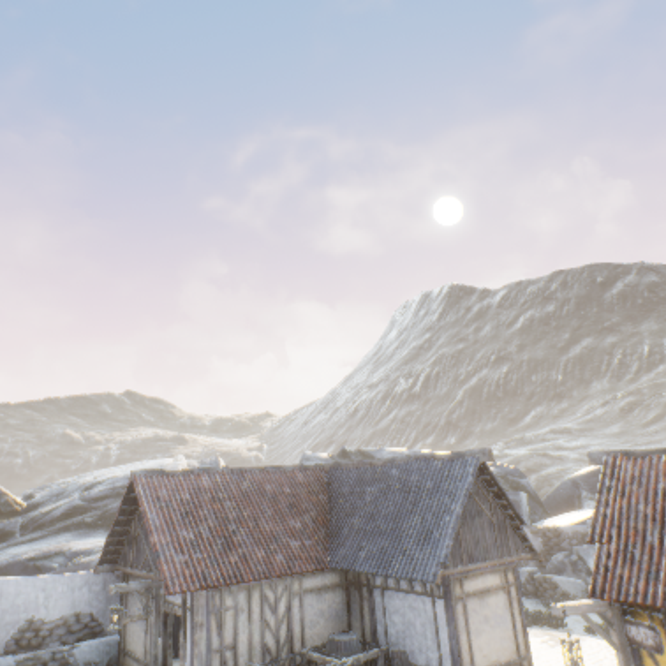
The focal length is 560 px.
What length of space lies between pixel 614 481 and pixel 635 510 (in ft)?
3.06

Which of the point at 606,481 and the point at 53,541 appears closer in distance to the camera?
the point at 606,481

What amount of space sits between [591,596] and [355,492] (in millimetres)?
8733

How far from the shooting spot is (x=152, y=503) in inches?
702

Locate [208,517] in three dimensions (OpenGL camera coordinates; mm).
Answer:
(-3995, -5608, -18400)

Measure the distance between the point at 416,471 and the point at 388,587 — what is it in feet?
11.2

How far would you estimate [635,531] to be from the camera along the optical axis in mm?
13942

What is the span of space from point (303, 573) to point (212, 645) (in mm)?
3357

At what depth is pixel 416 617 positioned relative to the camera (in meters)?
17.3

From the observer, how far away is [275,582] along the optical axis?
17.7 meters

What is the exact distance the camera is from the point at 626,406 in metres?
80.0

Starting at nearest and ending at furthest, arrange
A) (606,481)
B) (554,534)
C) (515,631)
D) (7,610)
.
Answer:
(606,481) → (515,631) → (7,610) → (554,534)

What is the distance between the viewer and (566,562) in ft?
90.9

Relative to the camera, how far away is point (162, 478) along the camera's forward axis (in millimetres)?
18863

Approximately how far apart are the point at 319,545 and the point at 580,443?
58.2 meters

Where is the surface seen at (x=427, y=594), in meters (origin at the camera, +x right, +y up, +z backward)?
(2.46, -7.03, -17.04)

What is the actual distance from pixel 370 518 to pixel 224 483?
196 inches

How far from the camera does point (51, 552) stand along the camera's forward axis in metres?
27.4

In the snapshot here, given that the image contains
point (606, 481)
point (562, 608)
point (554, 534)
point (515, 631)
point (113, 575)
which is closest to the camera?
point (562, 608)

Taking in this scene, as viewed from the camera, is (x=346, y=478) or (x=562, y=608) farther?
(x=346, y=478)

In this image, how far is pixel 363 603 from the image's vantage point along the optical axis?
18.9 metres

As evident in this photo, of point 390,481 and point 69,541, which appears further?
point 69,541

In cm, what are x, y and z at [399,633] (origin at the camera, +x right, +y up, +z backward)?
(174, -837, -1775)
